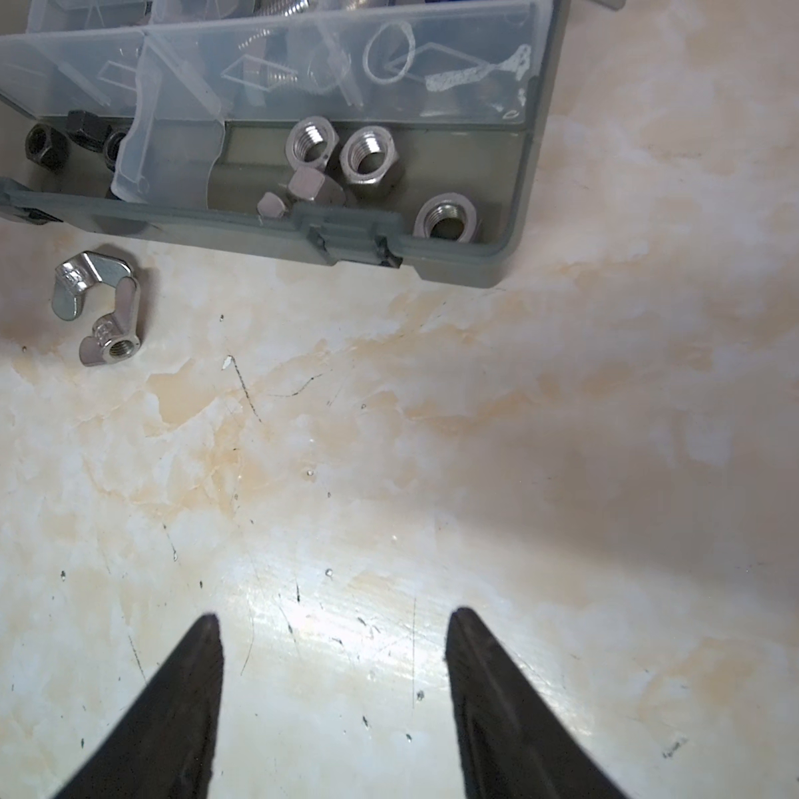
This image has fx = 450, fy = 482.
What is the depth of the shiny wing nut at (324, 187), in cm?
18.5
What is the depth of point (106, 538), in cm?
23.5
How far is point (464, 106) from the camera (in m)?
0.170
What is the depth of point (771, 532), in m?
0.143
